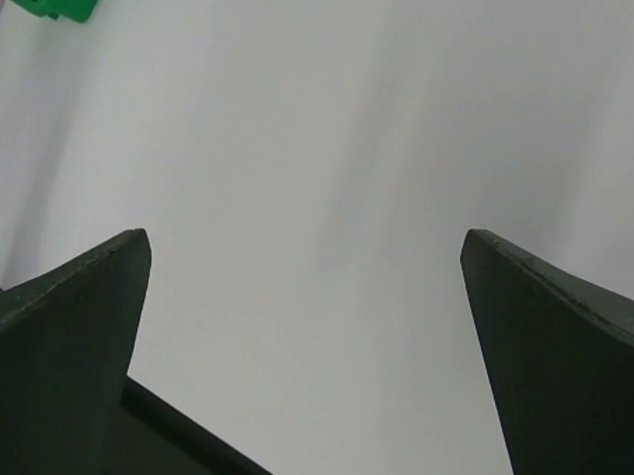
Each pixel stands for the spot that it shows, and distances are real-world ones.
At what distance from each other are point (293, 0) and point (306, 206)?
18.2 cm

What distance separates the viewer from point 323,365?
0.405 m

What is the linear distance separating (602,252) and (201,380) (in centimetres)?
31.1

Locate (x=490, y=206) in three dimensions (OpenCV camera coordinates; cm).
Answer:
(11.4, -2.1, 36.4)

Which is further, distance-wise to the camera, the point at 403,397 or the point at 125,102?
the point at 125,102

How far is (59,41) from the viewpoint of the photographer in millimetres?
597

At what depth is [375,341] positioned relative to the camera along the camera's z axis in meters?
0.389

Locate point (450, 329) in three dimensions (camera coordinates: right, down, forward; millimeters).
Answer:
(88, 60, 366)

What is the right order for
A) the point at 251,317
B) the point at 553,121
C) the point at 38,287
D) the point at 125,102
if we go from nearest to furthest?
the point at 38,287, the point at 553,121, the point at 251,317, the point at 125,102

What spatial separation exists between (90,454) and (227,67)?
16.37 inches

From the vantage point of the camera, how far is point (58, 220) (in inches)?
22.05

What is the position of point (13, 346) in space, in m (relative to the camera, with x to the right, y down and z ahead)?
(-0.047, 0.017, 0.085)

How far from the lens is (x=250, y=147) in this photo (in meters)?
0.457

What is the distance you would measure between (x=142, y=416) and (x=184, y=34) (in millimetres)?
351

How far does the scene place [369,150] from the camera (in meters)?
0.407

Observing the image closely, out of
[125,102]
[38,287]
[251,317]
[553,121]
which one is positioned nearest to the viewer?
[38,287]

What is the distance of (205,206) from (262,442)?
19.6 cm

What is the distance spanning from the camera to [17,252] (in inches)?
23.02

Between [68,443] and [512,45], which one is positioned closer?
[68,443]

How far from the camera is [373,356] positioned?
388 mm

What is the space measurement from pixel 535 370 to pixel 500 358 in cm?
1.8

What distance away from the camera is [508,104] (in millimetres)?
366
